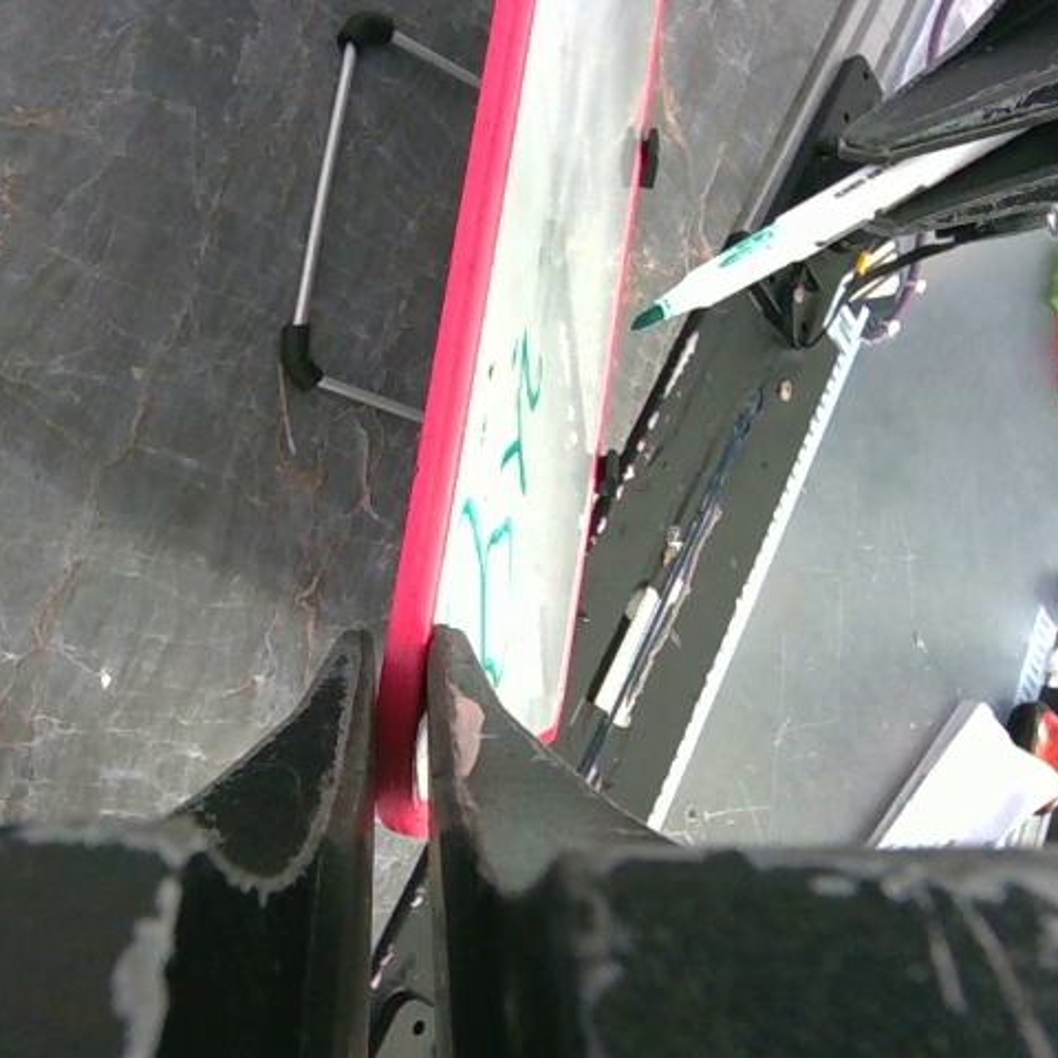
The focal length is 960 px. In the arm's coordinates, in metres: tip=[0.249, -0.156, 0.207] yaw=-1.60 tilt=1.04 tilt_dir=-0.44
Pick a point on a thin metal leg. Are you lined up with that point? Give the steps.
Thin metal leg: pixel (448, 67)
Where the gripper would land, going straight down: (64, 604)
Offset right in the image ≈ 0.159 m
Offset up in the image ≈ 0.228 m
Image right, in the arm's axes = (cos(yaw), sin(yaw)) = (cos(-1.60), sin(-1.60)) = (-0.029, -1.000)
Image up, in the arm's axes = (-sin(yaw), cos(yaw)) = (1.000, -0.029)
Move = offset right × image right + offset up × image up = 0.159 × (-0.029, -1.000) + 0.228 × (1.000, -0.029) = (0.223, -0.166) m
New position = tip + move = (0.249, -0.156) + (0.223, -0.166) = (0.472, -0.322) m
Distance to move = √(0.223² + (-0.166)²) = 0.278 m
Lined up (within 0.02 m)? 0.278 ≥ 0.02, so no
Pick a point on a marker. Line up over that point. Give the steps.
Marker: pixel (882, 186)
Where the gripper would land, going straight down: (64, 604)
Offset right in the image ≈ 0.098 m
Offset up in the image ≈ 0.087 m
Image right, in the arm's axes = (cos(yaw), sin(yaw)) = (cos(-1.60), sin(-1.60)) = (-0.029, -1.000)
Image up, in the arm's axes = (-sin(yaw), cos(yaw)) = (1.000, -0.029)
Move = offset right × image right + offset up × image up = 0.098 × (-0.029, -1.000) + 0.087 × (1.000, -0.029) = (0.084, -0.101) m
New position = tip + move = (0.249, -0.156) + (0.084, -0.101) = (0.333, -0.257) m
Distance to move = √(0.084² + (-0.101)²) = 0.131 m
Lined up to begin with (within 0.02 m)? 0.131 ≥ 0.02, so no
